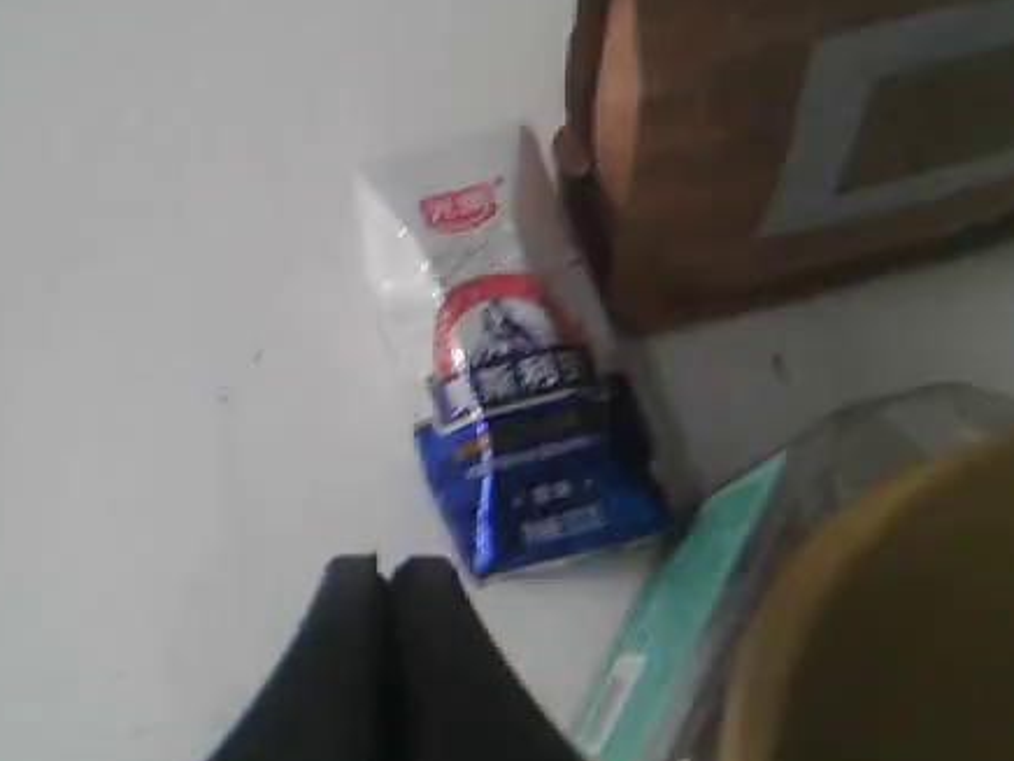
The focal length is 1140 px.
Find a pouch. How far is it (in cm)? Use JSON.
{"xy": [843, 59], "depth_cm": 20.2}
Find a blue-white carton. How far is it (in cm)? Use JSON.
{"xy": [512, 387], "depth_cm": 25.0}
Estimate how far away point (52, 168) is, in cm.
33.5
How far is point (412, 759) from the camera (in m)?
0.084
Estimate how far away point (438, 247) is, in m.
0.262
